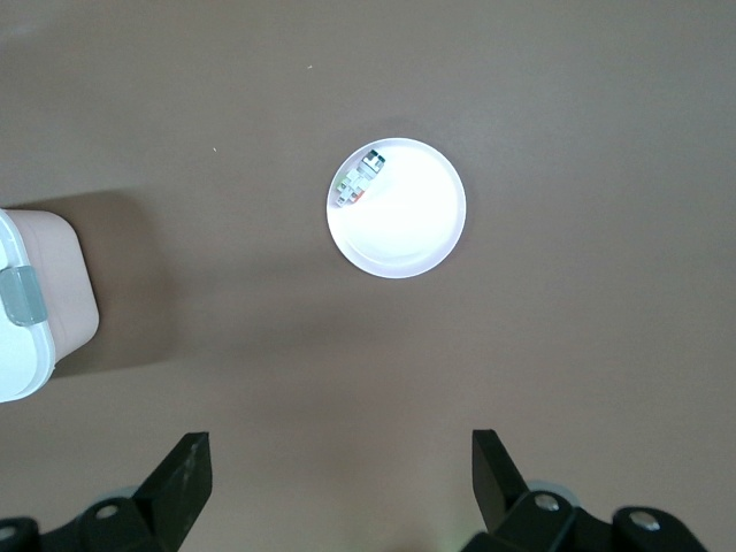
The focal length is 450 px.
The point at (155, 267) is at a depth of 25 inches.
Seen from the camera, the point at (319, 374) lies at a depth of 26 inches.
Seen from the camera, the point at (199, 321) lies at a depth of 25 inches.
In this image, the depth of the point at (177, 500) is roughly 5 inches.
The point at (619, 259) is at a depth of 24 inches.
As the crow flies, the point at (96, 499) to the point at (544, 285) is 30 inches.
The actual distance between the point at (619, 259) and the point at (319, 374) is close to 18 inches.
